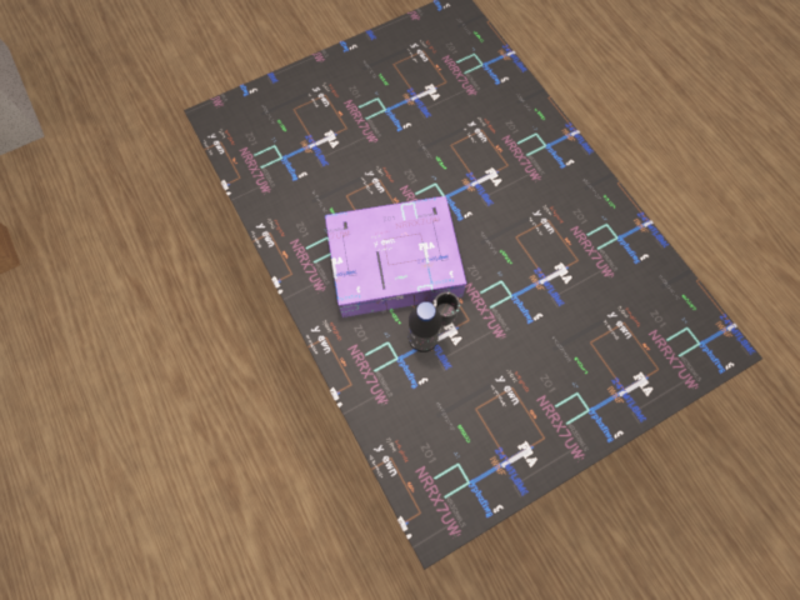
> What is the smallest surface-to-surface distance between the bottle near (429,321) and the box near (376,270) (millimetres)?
41
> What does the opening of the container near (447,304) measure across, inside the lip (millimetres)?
43
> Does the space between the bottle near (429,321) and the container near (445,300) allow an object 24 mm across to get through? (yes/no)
No
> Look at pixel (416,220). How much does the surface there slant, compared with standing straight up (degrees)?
90
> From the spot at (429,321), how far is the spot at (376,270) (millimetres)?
173
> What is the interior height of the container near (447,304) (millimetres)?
53
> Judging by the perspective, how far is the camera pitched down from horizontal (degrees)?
69
